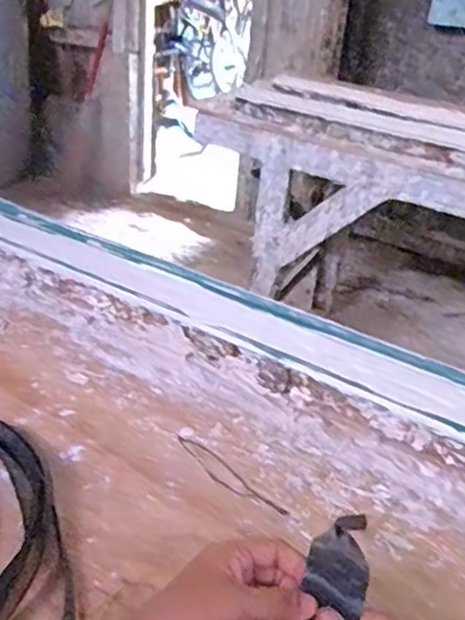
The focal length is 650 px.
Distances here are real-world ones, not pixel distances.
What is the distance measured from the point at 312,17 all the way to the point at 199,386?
193.6 centimetres

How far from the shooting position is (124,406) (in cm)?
66.9

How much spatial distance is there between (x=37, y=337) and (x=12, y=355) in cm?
4.4

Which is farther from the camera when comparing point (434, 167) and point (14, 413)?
point (434, 167)

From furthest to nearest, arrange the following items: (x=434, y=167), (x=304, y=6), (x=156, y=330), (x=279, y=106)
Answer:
(x=304, y=6) > (x=279, y=106) > (x=434, y=167) > (x=156, y=330)

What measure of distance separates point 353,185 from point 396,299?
1324 mm

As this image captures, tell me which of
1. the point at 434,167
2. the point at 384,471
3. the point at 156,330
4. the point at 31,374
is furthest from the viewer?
the point at 434,167

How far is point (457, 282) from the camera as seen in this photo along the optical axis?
106.79 inches

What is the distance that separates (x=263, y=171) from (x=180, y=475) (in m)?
1.12

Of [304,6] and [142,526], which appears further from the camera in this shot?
[304,6]

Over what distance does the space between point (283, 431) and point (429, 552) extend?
0.558 feet

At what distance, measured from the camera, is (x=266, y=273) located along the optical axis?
1724 millimetres

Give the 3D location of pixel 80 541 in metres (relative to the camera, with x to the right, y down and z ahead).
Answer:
(-0.126, 0.191, 0.520)

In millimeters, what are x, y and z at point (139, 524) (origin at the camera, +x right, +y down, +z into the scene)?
(-81, 185, 550)

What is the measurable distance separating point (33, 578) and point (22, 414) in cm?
20.4

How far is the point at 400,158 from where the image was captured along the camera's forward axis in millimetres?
1471

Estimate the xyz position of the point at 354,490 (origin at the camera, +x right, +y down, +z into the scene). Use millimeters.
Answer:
(110, 166, 608)

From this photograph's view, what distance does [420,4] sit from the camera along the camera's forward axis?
96.23 inches

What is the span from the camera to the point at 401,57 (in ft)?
8.31

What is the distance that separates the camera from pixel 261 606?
41.1 cm

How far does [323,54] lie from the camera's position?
2.22 metres

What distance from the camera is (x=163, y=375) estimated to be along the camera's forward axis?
0.72 m

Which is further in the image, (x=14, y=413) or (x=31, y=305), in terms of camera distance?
(x=31, y=305)
